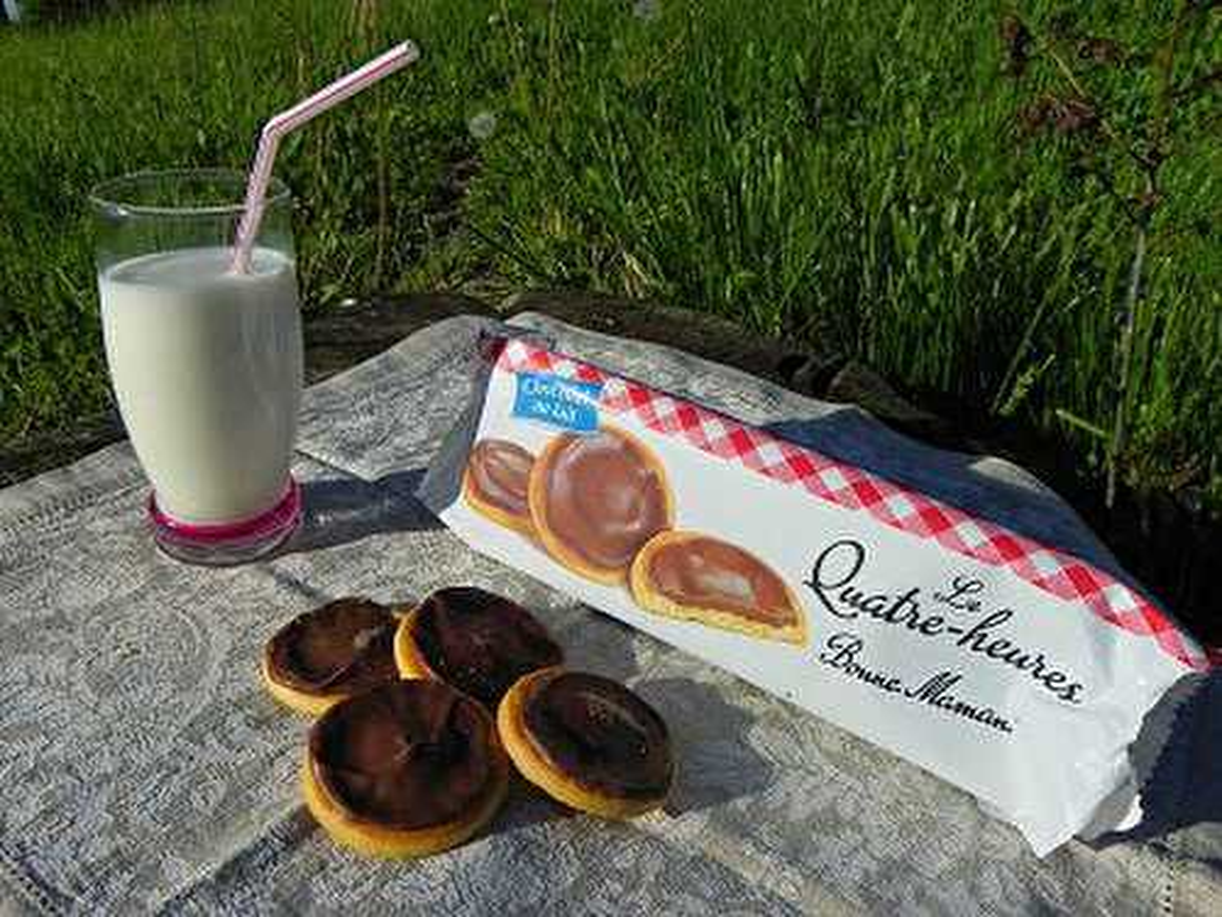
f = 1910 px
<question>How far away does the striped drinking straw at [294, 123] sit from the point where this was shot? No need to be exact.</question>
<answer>Around 55cm</answer>
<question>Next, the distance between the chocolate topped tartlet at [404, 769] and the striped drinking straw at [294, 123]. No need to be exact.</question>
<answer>Around 19cm</answer>
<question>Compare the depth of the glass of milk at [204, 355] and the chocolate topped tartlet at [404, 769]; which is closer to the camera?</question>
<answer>The chocolate topped tartlet</answer>
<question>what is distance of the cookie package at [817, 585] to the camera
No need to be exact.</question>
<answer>Around 53cm</answer>
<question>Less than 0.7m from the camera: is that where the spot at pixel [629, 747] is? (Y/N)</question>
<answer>Y</answer>
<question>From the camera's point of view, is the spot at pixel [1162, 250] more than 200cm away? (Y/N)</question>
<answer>N</answer>
